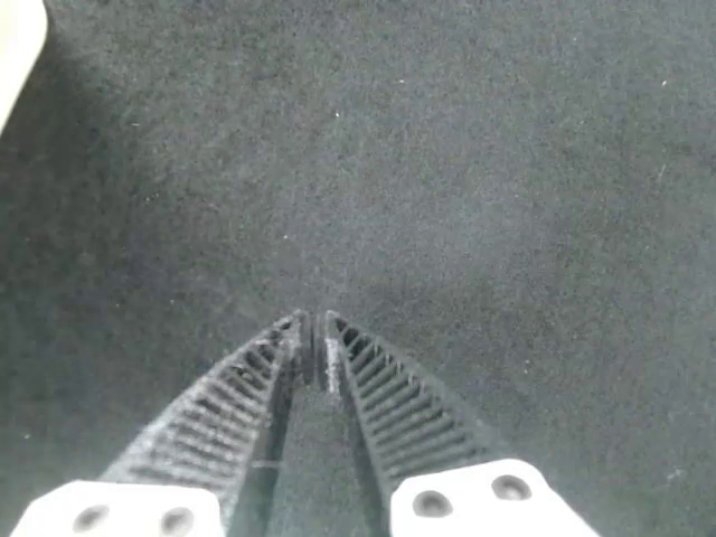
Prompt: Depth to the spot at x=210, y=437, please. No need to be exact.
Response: 93 mm

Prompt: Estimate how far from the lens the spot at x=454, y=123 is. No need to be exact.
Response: 170 mm

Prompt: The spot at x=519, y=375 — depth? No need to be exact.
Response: 172 mm

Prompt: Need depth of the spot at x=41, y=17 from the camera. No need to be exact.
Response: 141 mm

